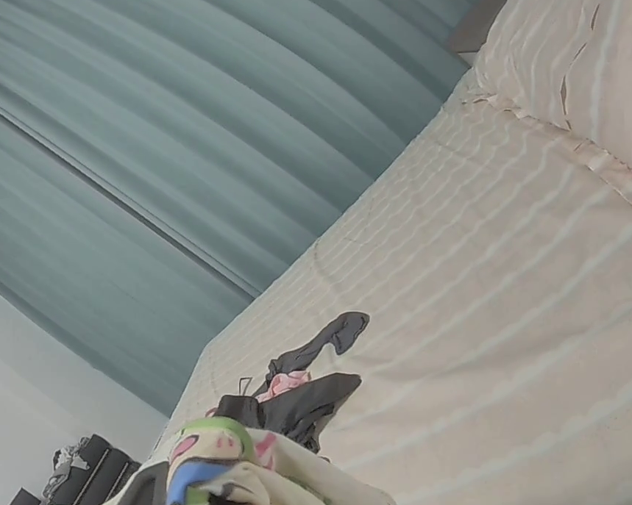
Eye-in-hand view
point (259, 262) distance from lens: 189.1 centimetres
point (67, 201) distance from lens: 179.8 centimetres
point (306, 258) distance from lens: 139.2 centimetres
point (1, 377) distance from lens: 210.5 centimetres
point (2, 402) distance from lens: 209.9 centimetres
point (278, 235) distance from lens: 180.3 centimetres
